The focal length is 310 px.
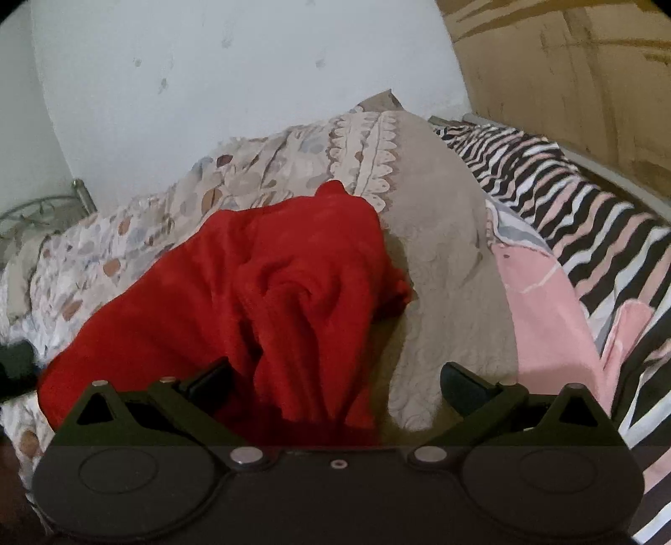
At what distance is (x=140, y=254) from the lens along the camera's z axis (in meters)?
0.589

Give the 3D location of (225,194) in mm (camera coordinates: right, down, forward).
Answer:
(-222, -185, 567)

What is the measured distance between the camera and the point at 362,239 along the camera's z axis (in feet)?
0.596

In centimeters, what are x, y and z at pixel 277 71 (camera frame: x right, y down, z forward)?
(-28.3, -99.9, 116.7)

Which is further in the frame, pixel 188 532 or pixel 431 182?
pixel 431 182

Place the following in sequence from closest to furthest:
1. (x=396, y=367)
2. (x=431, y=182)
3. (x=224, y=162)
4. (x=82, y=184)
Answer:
(x=396, y=367)
(x=431, y=182)
(x=224, y=162)
(x=82, y=184)

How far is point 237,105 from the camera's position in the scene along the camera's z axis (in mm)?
1268

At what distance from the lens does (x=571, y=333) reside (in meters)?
0.167

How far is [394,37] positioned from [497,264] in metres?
1.368

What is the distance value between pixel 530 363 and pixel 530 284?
75 millimetres

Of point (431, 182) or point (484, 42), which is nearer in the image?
point (431, 182)

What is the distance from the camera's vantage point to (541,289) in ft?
0.648

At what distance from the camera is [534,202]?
12.92 inches

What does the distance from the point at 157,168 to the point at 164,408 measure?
1.847m

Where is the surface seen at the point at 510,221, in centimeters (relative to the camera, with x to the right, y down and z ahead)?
(18.7, -7.5, 30.2)

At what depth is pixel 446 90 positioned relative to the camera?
3.807ft

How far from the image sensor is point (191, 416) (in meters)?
0.070

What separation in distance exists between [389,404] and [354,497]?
0.350 ft

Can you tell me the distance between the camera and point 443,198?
1.099 feet

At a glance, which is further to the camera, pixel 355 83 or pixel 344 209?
pixel 355 83

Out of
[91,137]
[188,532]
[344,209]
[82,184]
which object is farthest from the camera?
[82,184]

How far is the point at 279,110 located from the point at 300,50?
0.310 meters

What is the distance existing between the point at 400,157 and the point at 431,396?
417 millimetres
